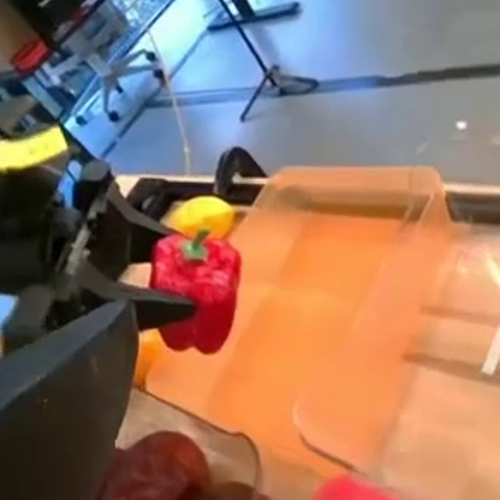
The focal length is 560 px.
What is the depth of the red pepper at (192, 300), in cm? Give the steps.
Physical span ≈ 7.7 cm
Edges: (187, 347), (200, 233)
Apparent span = √((200 - 187)² + (347 - 233)²) = 115 px
Depth = focal length · physical span / apparent span = 560 · 7.7 / 115 = 37.5 cm
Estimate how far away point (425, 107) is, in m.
2.10
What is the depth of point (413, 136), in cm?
201.9
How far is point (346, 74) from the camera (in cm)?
252.5
